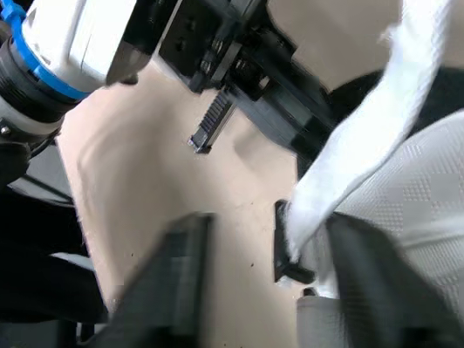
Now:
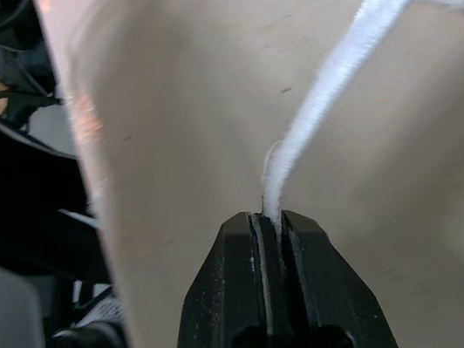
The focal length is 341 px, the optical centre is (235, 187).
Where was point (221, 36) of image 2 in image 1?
[210, 183]
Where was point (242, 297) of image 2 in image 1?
on the gripper
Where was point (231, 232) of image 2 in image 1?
on the gripper
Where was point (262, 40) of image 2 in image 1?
[241, 197]
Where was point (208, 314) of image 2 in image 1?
on the gripper
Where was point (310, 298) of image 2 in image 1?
on the gripper
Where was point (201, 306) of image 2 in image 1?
on the gripper
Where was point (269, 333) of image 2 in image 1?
on the gripper
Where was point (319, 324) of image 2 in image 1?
on the gripper
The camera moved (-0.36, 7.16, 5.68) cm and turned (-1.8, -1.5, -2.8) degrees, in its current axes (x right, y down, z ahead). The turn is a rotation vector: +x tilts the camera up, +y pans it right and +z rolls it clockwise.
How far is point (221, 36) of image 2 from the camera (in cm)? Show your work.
Same point in image 1: (210, 183)
Lens distortion: small
Without the rotation = (210, 183) rotated by (1.8, 1.5, 2.8) degrees = (219, 171)
Parallax in y = 171 - 36 = 135 px
Pixels from centre = 171 - 187 = -16 px
Depth = (focal length * move down - pixels from centre * move ahead) / parallax = (341 * 7.16 - (-16) * 5.68) / 135 = (2441.56 - (-90.88)) / 135 = 2532.44 / 135 = 18.8 cm
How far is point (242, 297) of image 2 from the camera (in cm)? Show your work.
Same point in image 1: it moves with the camera, so can't triangulate
Depth by eye ~ 6.1 cm
